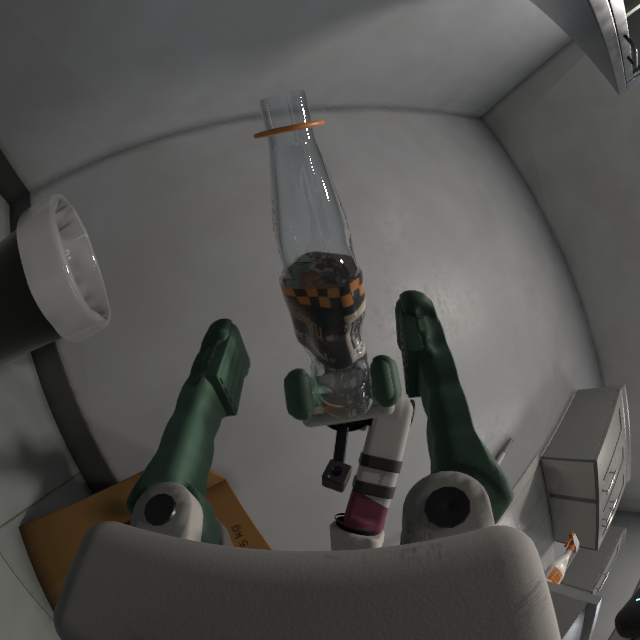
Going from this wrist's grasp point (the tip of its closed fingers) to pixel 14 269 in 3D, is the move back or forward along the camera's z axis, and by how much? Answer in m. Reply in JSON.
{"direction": "forward", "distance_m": 0.168}

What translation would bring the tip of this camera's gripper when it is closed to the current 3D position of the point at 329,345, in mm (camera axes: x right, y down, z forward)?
(5, 5, 2)

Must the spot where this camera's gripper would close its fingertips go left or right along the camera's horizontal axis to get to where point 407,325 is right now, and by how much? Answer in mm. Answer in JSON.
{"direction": "right", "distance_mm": 33}

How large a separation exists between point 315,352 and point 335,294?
0.04 m

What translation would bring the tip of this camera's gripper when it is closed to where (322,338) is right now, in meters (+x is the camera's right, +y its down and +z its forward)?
(0.002, 0.002, 0.000)

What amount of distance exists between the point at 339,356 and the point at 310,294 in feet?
0.11

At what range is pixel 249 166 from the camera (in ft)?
2.90

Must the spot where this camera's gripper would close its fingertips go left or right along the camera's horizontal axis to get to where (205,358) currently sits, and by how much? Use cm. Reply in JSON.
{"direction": "left", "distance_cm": 4.5}

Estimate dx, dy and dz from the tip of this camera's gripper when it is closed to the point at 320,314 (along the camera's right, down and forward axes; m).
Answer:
(0.001, -0.009, -0.002)

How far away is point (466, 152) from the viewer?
1.40m

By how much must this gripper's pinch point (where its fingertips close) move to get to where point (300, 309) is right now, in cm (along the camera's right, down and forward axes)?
(-0.8, -1.2, 0.6)

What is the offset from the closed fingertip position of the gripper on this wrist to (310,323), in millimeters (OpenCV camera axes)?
(-4, -5, 7)

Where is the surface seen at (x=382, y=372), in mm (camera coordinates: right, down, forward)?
(36, 31, 171)

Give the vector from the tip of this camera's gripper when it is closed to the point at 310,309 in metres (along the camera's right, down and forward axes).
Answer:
(-0.003, -0.011, 0.001)

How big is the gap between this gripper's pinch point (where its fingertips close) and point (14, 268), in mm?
534

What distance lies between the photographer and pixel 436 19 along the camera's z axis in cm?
66.3

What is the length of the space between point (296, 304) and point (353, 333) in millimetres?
30

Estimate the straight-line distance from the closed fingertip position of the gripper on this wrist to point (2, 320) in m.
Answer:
0.57

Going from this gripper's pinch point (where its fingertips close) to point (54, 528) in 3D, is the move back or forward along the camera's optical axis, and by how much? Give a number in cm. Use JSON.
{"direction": "forward", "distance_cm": 11.0}

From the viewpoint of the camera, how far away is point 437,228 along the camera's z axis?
112.5 centimetres
